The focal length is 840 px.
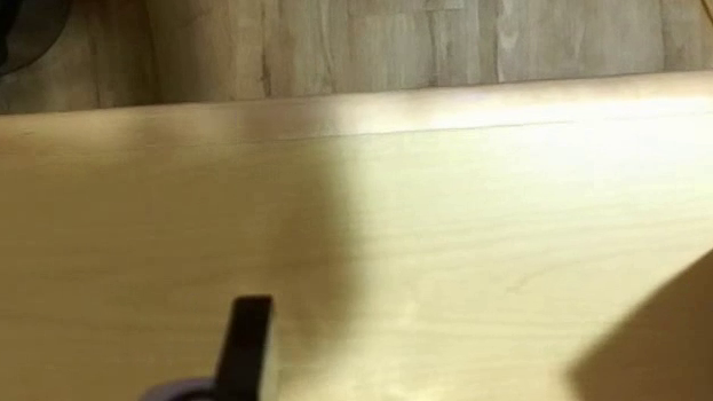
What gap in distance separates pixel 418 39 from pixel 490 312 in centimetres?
79.9

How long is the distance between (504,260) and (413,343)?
8.0cm

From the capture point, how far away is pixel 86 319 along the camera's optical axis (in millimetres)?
551

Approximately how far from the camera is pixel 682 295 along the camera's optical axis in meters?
0.542

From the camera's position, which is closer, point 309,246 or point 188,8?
point 309,246

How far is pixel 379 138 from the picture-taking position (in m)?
0.530

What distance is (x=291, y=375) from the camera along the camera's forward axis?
1.817 feet

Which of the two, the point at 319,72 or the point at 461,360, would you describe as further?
the point at 319,72

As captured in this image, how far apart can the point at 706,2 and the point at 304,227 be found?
0.965 m

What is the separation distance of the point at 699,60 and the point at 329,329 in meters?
0.951

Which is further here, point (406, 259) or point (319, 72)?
point (319, 72)

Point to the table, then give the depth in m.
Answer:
(507, 322), 0.546 m

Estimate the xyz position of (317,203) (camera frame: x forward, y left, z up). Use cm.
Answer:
(53.7, 2.5, -0.2)

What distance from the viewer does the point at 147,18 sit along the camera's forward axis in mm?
1285

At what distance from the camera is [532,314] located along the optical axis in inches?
21.47

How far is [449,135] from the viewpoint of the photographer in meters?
0.530

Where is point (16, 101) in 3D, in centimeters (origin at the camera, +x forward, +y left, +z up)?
(130.8, 52.6, 15.2)

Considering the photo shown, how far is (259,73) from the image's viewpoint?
4.243 ft
